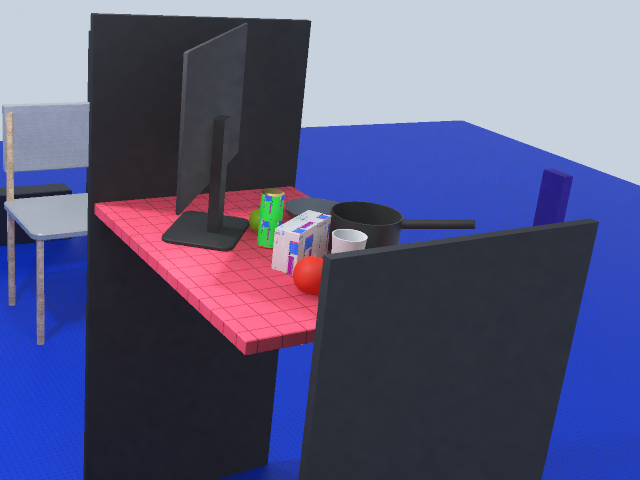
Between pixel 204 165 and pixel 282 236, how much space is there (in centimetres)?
24.6

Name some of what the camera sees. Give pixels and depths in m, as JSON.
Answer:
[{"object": "monitor", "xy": [209, 140], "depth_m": 2.013}, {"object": "pot", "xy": [383, 217], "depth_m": 2.174}]

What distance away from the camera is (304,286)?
1.828 meters

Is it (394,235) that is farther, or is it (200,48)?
(394,235)

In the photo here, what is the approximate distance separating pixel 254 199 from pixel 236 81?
1.153ft

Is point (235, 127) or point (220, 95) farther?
point (235, 127)

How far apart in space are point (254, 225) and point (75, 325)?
1772 millimetres

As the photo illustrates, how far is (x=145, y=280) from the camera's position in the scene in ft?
7.906

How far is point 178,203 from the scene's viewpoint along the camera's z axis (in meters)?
1.839

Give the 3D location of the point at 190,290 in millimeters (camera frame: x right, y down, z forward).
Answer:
(-262, 102, 1820)

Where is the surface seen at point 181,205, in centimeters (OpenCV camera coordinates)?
(-28.5, -7.1, 185.4)

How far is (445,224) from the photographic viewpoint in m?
2.048

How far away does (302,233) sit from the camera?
6.324 feet

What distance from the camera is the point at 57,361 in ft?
11.064

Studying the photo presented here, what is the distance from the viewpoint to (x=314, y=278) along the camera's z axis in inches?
71.57

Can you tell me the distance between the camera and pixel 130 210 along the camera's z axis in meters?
2.229

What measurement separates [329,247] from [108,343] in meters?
0.716

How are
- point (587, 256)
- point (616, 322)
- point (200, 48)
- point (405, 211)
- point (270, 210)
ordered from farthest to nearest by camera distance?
1. point (405, 211)
2. point (616, 322)
3. point (270, 210)
4. point (200, 48)
5. point (587, 256)
